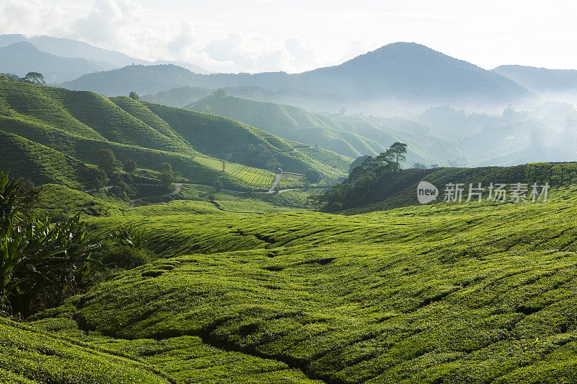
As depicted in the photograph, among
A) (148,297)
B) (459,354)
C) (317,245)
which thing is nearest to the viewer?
(459,354)

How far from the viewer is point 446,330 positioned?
2764 centimetres

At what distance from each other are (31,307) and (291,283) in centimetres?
2821

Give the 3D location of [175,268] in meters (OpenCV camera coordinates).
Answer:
(-16.09, 10.85, 54.25)

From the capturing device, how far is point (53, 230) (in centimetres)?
4388

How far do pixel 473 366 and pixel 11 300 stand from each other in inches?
1636

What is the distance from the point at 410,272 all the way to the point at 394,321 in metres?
12.3

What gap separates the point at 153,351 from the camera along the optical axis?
98.2ft

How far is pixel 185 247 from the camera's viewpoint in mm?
77688

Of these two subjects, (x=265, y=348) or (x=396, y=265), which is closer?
(x=265, y=348)

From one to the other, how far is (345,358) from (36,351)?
19024 mm

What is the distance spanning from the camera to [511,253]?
39.9 metres

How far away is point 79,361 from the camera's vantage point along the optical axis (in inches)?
856

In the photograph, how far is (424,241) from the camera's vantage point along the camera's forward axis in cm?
5784

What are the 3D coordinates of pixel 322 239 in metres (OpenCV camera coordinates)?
(6.29, 8.67, 69.88)

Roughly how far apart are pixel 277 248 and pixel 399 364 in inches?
1703

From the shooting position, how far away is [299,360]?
27.6 metres

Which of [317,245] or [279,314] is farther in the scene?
[317,245]

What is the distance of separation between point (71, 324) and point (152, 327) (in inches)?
357

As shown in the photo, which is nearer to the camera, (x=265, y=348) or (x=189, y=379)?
(x=189, y=379)

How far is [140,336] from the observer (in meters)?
34.0

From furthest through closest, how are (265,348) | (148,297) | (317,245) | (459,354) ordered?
(317,245), (148,297), (265,348), (459,354)

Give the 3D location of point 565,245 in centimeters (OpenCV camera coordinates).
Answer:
(2767, 537, 3806)
